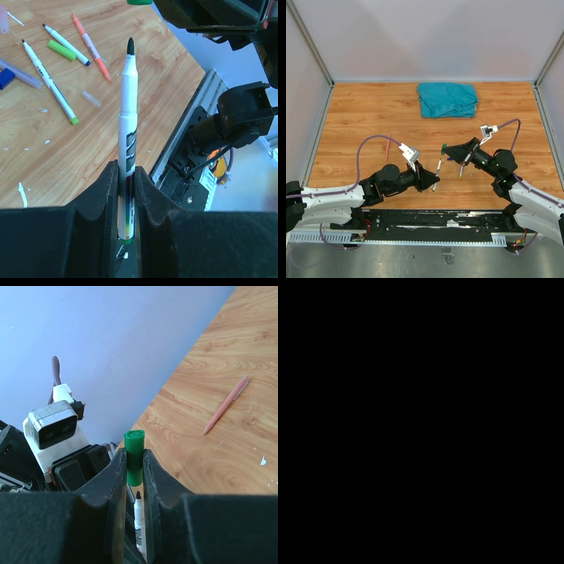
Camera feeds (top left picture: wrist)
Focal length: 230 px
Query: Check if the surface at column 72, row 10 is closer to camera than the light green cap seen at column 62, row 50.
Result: no
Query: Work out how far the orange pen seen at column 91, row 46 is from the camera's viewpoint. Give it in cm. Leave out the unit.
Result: 37.1
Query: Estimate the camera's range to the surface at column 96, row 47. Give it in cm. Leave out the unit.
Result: 39.0
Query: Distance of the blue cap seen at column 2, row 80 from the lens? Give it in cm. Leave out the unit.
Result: 25.0
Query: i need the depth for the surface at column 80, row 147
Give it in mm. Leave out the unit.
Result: 293
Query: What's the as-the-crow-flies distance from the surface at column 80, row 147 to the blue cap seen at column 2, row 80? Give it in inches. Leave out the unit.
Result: 4.8
